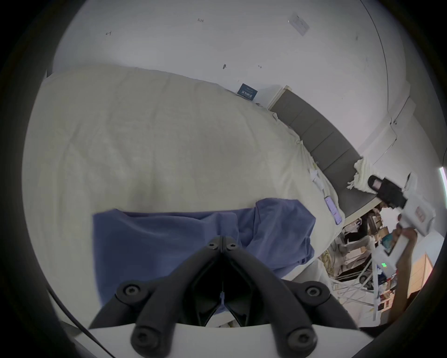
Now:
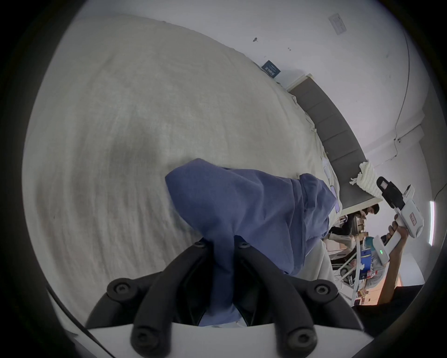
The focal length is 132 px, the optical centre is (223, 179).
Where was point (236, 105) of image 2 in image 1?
[175, 149]
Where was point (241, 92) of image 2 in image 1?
[188, 133]
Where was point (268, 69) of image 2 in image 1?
[245, 92]
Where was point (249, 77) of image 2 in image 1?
[209, 111]
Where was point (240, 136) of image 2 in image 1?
[169, 181]
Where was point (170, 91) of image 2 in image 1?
[112, 156]
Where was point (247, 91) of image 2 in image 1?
[197, 129]
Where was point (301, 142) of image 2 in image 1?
[274, 162]
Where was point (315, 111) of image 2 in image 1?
[298, 122]
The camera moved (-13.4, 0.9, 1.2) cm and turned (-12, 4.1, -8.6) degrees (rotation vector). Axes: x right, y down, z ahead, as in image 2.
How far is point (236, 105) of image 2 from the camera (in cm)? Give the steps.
Match in image 1: (175, 149)
Lens distortion: too large to triangulate
Depth by eye: about 23.1 cm
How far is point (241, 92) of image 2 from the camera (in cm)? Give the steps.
Match in image 1: (188, 133)
Lens distortion: too large to triangulate
Depth by eye: about 27.1 cm
